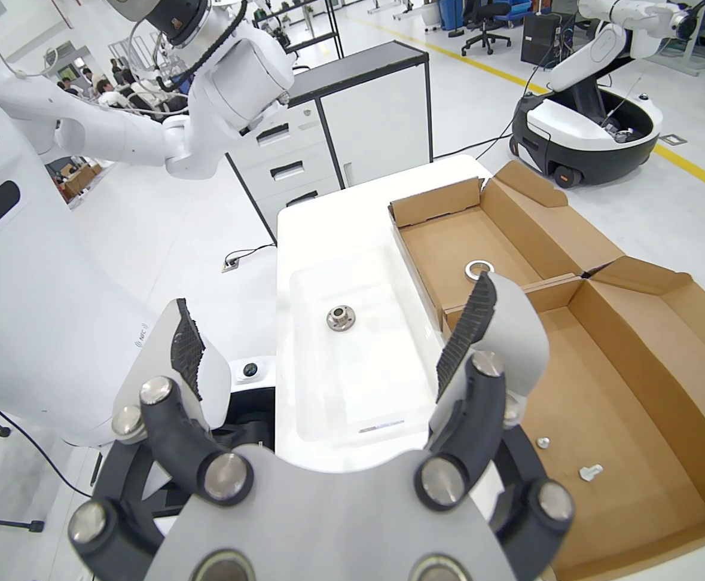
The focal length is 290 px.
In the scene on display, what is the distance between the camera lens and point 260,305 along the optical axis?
157.9 cm

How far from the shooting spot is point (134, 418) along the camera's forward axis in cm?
7.1

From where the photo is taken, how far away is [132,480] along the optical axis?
0.066m

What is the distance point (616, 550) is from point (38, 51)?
7809 millimetres

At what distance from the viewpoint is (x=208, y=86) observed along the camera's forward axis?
330mm

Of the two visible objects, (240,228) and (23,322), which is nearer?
(23,322)

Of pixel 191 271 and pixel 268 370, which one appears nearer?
pixel 268 370

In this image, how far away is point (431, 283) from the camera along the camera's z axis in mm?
564

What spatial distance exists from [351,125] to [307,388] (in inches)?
34.76

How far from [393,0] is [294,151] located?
639.4 cm

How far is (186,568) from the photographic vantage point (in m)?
0.046

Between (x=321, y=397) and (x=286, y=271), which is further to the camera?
(x=286, y=271)

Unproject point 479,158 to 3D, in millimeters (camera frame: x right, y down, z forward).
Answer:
(882, -931, 1994)

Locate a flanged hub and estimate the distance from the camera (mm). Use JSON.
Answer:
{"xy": [341, 320], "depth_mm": 536}

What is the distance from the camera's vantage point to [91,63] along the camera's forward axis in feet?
14.009

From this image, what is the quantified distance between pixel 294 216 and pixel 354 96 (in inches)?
17.75

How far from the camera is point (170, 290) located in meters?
1.885

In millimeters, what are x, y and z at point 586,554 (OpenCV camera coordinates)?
(246, 277, 283)
